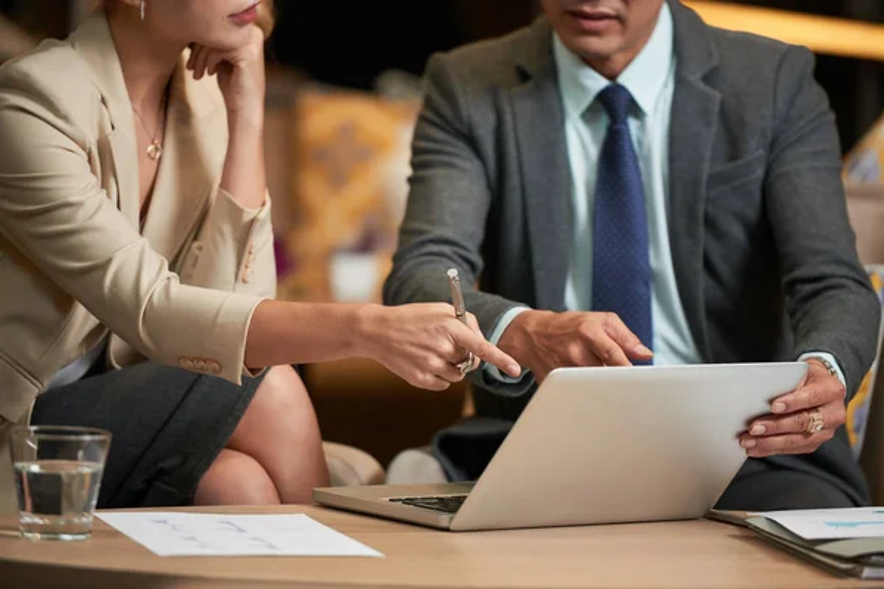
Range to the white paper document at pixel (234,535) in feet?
7.0

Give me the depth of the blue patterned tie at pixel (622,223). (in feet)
9.9

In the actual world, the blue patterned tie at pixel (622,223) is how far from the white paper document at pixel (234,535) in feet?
3.4

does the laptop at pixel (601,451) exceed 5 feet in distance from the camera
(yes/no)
yes

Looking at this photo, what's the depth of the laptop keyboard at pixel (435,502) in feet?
7.8

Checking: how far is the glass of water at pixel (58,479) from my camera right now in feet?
6.9

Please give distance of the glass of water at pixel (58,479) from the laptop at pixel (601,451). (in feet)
1.8

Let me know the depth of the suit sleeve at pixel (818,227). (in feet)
9.8

